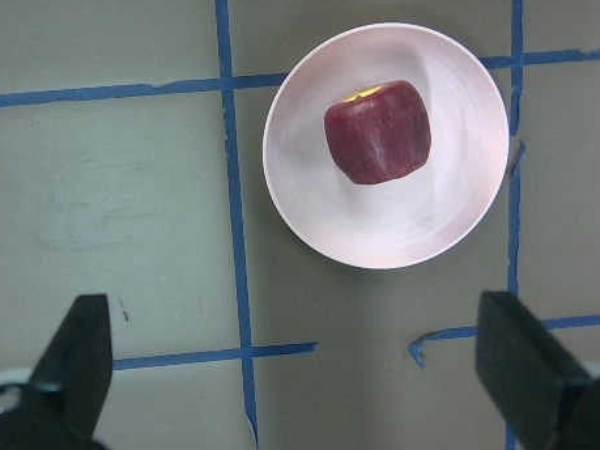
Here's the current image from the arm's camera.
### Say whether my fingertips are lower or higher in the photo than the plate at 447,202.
The fingertips are lower in the photo.

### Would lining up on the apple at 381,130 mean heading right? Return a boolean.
True

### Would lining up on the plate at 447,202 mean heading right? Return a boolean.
True

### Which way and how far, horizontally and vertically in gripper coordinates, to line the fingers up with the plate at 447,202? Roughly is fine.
Shift 6 inches right and 3 inches down.

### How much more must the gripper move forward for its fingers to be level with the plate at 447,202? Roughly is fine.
14 inches along the approach axis.

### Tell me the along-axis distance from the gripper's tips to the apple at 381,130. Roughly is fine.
About 11 inches along the axis.

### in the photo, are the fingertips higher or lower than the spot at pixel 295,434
In the photo, the fingertips appear higher than the spot at pixel 295,434.

